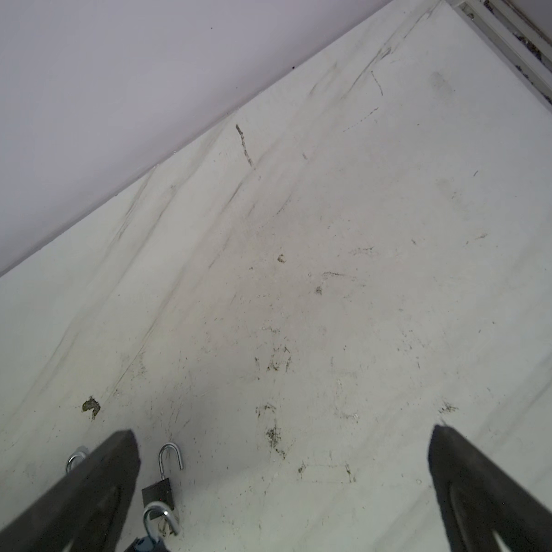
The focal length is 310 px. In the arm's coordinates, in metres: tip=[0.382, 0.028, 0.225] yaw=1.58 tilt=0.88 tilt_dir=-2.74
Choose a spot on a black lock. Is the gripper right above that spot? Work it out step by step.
Black lock: at (157, 493)
Going straight down, the gripper lands at: (374, 400)
Gap right in the picture ≈ -0.224 m
Gap up in the picture ≈ -0.086 m
Picture right, in the arm's axes = (cos(yaw), sin(yaw)) = (cos(1.58), sin(1.58)) = (-0.009, 1.000)
Picture up, in the arm's axes = (-sin(yaw), cos(yaw)) = (-1.000, -0.009)
Move = gap right × picture right + gap up × picture up = -0.224 × (-0.009, 1.000) + (-0.086) × (-1.000, -0.009) = (0.088, -0.223) m
Target = tip + move = (0.382, 0.028) + (0.088, -0.223) = (0.470, -0.195) m
Distance to move = √(0.088² + (-0.223)²) = 0.240 m
Lined up (within 0.02 m)? 0.240 ≥ 0.02, so no
